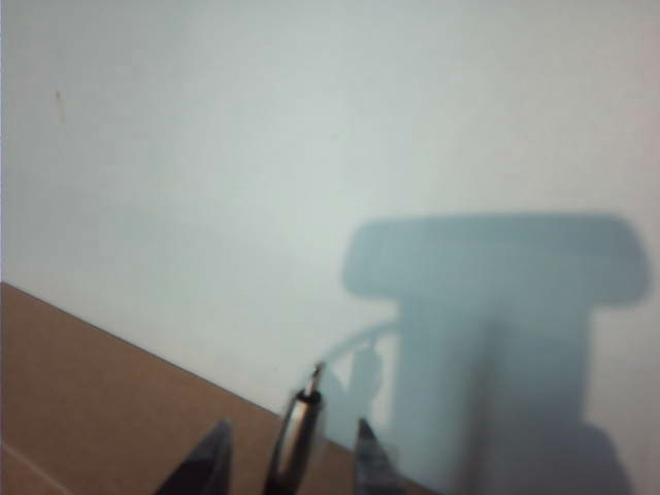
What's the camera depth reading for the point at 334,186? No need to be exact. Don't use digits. Sixteen centimetres
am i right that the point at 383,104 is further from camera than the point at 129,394 No
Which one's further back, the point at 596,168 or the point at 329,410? The point at 329,410
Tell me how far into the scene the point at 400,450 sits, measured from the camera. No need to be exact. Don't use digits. Sixteen centimetres
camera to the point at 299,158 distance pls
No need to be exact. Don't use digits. Sixteen centimetres
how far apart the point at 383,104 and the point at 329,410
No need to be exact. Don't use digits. Eleven centimetres
